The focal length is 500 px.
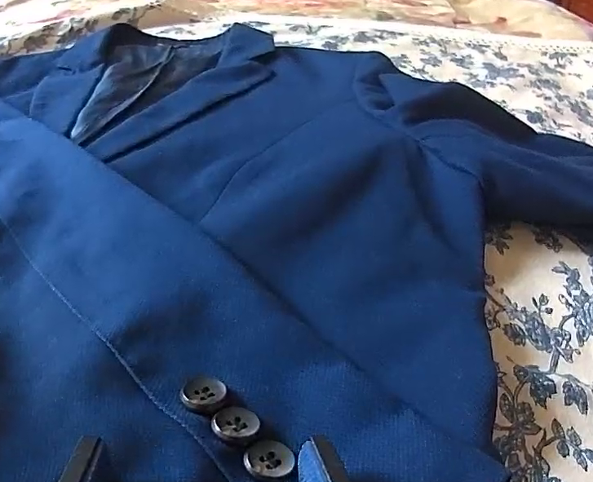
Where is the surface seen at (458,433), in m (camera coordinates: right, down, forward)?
(0.047, 0.051, 0.127)

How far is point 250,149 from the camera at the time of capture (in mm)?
285

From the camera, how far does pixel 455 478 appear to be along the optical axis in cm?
11.3

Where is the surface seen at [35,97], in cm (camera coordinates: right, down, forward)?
(-21.0, -12.8, 36.9)

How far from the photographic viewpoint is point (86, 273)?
18.0cm

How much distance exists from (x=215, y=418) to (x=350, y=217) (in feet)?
0.375

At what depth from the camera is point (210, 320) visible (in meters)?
0.161

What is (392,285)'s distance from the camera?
188mm

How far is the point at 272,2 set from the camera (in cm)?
77.8

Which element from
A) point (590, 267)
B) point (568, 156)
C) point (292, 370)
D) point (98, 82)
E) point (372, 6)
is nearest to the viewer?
point (292, 370)

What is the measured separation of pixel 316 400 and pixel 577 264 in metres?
0.180

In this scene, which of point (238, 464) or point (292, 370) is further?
point (292, 370)

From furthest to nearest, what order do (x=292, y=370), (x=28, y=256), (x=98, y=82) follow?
(x=98, y=82)
(x=28, y=256)
(x=292, y=370)

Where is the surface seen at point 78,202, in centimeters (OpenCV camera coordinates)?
(-10.2, -2.0, 22.2)

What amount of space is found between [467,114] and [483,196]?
0.086 metres

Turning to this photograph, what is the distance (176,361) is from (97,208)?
10.4 centimetres

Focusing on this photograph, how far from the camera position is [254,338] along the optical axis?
0.516ft

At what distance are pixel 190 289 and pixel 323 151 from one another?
4.77 inches

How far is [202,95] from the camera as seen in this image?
0.360m

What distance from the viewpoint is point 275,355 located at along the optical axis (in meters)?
0.152

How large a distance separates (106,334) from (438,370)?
0.107 meters

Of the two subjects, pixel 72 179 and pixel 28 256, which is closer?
pixel 28 256

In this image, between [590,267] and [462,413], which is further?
[590,267]
